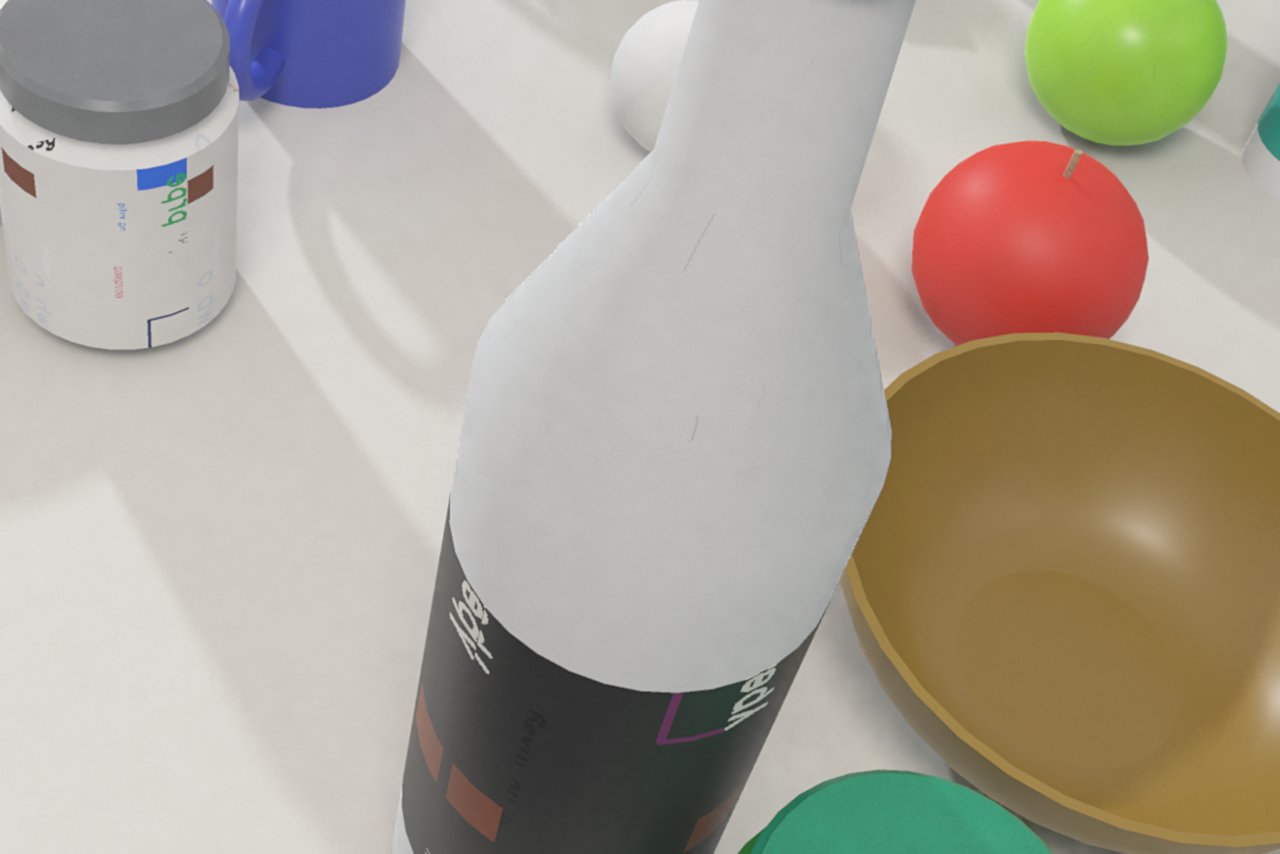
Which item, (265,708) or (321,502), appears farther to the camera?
(321,502)

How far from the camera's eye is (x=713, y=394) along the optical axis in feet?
0.895

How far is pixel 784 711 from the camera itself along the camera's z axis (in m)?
0.496

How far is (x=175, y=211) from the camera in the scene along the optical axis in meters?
0.496

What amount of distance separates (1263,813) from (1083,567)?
9.8cm

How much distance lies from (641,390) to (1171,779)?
290 mm

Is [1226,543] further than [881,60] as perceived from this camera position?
Yes

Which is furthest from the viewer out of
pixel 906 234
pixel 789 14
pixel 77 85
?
pixel 906 234

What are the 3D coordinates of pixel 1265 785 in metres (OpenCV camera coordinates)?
(0.173, 0.099, 0.487)

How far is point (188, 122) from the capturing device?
480mm

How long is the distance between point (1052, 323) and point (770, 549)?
0.973 ft

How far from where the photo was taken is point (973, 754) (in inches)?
17.08

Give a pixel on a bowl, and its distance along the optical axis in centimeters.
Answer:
[1084, 588], 54.1 centimeters

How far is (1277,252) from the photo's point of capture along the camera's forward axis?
26.50 inches

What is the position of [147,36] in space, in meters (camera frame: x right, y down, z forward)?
(-0.135, -0.107, 0.483)

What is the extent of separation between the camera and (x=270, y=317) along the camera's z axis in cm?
55.7

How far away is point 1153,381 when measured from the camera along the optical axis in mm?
540

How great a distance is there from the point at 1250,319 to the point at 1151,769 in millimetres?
213
